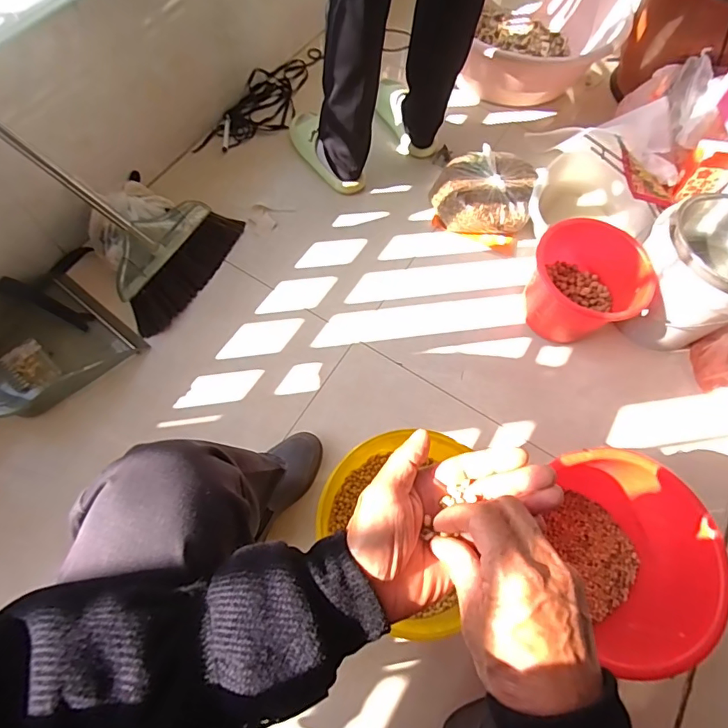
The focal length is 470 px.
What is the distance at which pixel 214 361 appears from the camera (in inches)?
36.61

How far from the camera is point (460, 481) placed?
1.114 feet

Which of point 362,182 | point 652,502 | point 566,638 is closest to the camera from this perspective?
point 566,638

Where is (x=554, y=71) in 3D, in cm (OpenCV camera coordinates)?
(48.3, -74.2, 118.0)

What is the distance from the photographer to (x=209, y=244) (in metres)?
0.972

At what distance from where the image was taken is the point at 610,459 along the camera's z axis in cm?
66.9

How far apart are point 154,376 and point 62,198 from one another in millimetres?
392

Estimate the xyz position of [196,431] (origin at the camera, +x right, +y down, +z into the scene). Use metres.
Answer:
(-0.315, 0.128, 0.876)

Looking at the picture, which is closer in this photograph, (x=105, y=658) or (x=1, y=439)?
(x=105, y=658)

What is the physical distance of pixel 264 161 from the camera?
111.5 centimetres

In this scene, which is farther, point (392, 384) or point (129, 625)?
point (392, 384)

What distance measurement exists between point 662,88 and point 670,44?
0.431ft

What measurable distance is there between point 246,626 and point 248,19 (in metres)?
1.292

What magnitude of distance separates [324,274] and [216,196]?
31.7 cm

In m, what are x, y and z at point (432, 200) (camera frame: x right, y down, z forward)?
(0.159, -0.378, 1.077)

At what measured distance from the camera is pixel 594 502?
2.654ft

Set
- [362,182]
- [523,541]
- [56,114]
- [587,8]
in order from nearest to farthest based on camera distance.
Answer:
[523,541], [56,114], [362,182], [587,8]

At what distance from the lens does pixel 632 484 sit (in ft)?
2.313

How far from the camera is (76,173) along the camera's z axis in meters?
0.898

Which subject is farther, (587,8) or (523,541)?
(587,8)

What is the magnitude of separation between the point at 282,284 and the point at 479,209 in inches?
17.97

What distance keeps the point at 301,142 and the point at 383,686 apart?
1126mm

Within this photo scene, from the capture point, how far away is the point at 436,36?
96.8 centimetres
